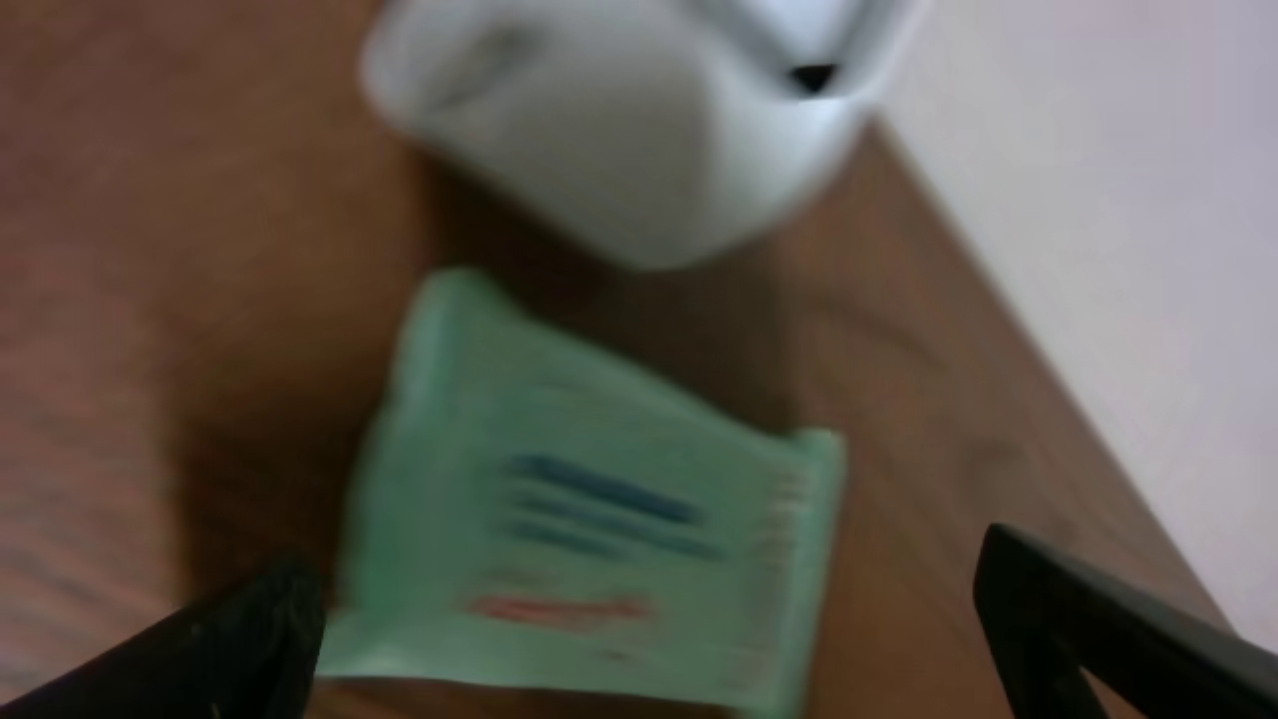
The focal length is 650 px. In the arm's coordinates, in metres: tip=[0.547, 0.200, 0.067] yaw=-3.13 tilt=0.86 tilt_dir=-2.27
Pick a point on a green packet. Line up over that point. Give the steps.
Green packet: at (588, 528)
Where the gripper would land: (472, 555)
Error right in the image ≈ 0.030 m
Error up in the image ≈ 0.005 m
Image right, in the arm's axes = (cos(yaw), sin(yaw)) = (cos(-3.13), sin(-3.13)) = (-1.000, -0.012)
Image up, in the arm's axes = (-sin(yaw), cos(yaw)) = (0.012, -1.000)
Move = error right * image right + error up * image up = 0.030 * (-1.000, -0.012) + 0.005 * (0.012, -1.000) = (-0.030, -0.005) m
New position = tip + move = (0.547, 0.200) + (-0.030, -0.005) = (0.517, 0.195) m
Distance to move = sqrt((-0.030)^2 + (-0.005)^2) = 0.030 m
Already lined up (within 0.02 m)? 0.030 >= 0.02, so no
